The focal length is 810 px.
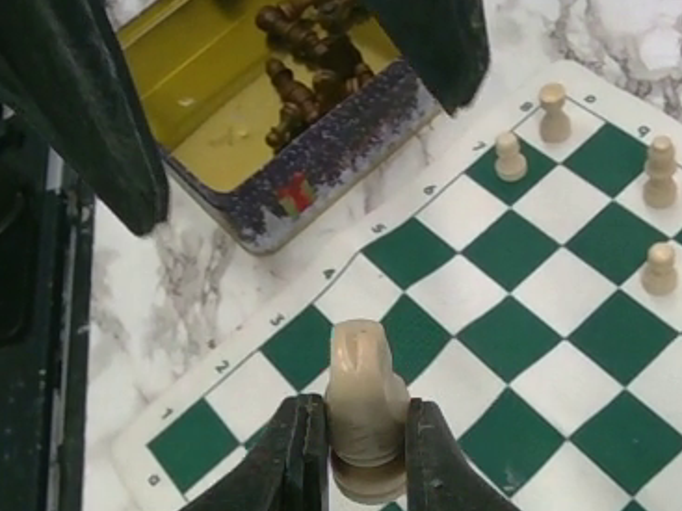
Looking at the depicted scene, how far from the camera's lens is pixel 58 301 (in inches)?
19.01

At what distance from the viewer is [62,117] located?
0.394 ft

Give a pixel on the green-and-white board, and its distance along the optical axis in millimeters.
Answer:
(621,428), 341 millimeters

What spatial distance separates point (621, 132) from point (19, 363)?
355 millimetres

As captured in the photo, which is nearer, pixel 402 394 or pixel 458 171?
pixel 402 394

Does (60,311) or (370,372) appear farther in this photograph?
(60,311)

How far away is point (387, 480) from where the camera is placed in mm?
137

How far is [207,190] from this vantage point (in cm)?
42.3

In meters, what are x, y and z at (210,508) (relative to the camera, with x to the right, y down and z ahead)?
(-0.015, 0.029, 0.092)

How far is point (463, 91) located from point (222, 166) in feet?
1.189

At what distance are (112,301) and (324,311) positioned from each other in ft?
0.432

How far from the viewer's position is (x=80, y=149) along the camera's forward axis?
120 mm

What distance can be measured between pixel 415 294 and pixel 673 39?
0.694ft

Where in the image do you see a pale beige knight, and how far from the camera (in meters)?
[368,389], 0.129 meters

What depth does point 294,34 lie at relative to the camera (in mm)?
526

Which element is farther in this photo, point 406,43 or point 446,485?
point 406,43

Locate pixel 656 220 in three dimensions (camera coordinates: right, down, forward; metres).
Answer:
(0.157, -0.017, 0.393)

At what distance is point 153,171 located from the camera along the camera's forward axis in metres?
0.117

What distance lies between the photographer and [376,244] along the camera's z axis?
432mm
